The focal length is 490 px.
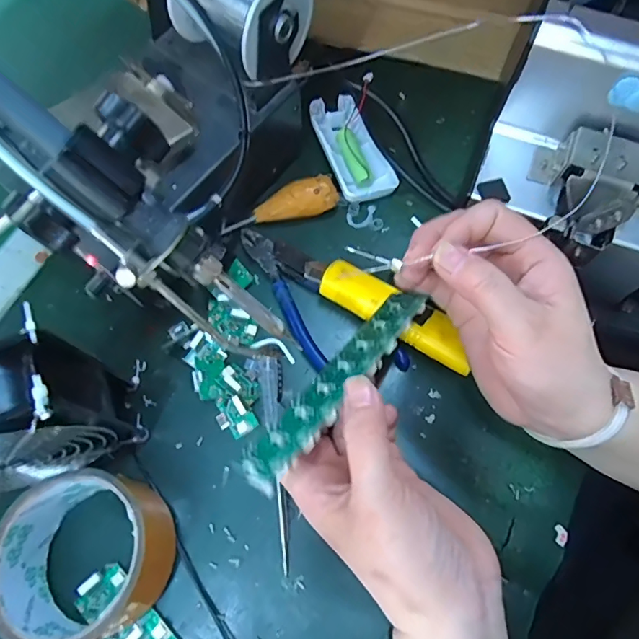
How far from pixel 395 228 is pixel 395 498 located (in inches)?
8.55

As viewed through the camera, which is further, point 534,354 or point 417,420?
point 417,420

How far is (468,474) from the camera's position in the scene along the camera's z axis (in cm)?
31.7

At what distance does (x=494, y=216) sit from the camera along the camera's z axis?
25.7 centimetres

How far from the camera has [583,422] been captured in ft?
0.836

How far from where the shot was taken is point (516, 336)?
9.38 inches

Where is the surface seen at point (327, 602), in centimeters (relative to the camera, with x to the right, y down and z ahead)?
(0.5, 17.1, 29.3)

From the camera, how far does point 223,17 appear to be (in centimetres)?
29.1

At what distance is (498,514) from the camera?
0.303 m

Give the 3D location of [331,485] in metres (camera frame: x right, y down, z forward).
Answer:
(0.006, 0.087, 0.255)

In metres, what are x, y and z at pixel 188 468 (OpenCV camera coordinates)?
(-0.087, 0.099, 0.322)

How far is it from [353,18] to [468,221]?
28.3 cm

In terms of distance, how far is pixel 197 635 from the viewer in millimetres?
291

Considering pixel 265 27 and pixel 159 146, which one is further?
pixel 265 27

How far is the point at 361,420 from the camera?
230 mm

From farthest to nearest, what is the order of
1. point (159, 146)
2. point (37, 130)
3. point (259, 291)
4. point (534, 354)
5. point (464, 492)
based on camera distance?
point (259, 291)
point (464, 492)
point (534, 354)
point (159, 146)
point (37, 130)

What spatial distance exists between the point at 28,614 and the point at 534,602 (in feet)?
0.952

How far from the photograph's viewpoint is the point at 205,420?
33.1 centimetres

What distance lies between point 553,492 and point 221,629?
22.3cm

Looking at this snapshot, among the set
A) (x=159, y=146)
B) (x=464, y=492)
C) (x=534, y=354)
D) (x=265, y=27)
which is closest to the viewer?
(x=159, y=146)

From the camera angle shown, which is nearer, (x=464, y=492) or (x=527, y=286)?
(x=527, y=286)

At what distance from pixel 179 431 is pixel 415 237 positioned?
20.1cm

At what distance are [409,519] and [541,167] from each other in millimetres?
220
